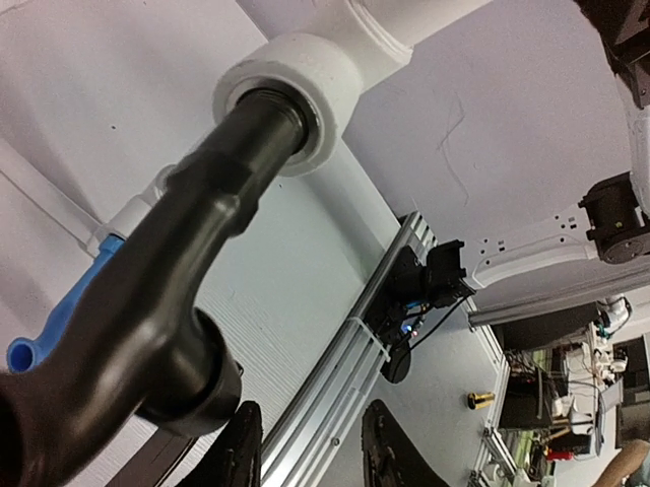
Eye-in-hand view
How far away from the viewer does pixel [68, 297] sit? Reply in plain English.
15.4 centimeters from the camera.

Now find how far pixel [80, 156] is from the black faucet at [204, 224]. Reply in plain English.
Best guess: 35.7 centimeters.

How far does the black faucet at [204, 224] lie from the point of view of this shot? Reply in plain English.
6.2 centimeters from the camera.

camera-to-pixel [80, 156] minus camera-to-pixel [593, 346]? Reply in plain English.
-165.6 centimeters.

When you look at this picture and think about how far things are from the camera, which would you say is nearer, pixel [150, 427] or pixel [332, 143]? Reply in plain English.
It's pixel [332, 143].

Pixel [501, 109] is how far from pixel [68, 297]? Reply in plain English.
Estimated: 61.0 centimeters.

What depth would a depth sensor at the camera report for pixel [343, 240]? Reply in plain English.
Estimated at 55.2 centimeters.

